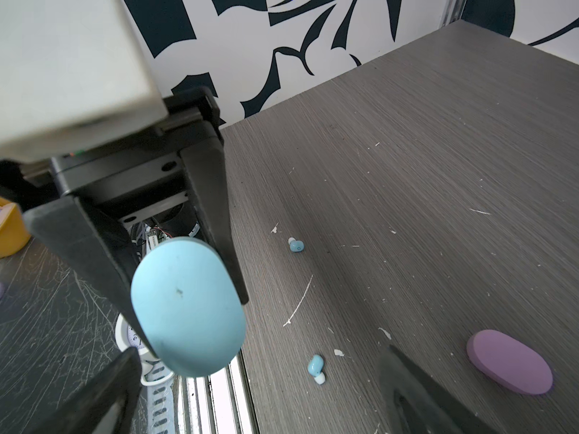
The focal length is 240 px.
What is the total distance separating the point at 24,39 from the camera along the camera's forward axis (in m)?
0.033

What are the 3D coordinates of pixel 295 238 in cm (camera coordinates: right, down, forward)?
(0.6, 3.2, 38.9)

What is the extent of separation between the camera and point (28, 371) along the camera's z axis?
1.072 ft

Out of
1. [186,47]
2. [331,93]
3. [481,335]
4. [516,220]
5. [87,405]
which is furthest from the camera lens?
[331,93]

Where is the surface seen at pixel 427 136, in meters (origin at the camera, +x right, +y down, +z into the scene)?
(0.241, -0.132, 0.459)

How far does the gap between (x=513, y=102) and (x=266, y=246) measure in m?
0.492

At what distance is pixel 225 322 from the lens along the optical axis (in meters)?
0.105

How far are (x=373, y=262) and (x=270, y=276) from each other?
0.147 meters

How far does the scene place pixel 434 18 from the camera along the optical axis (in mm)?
671

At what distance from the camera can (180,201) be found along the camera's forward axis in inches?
6.12

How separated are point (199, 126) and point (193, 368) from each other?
0.103 metres

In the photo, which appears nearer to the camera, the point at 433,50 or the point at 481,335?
the point at 481,335

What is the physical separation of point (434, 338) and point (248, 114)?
1.970 ft

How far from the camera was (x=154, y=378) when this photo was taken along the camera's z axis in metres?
0.301

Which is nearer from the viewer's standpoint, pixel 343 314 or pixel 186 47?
pixel 343 314

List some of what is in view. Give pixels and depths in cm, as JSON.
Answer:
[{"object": "closed purple case", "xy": [509, 362], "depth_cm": 25.2}]

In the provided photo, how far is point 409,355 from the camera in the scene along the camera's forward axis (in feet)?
0.943

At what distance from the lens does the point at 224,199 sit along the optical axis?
0.114 m
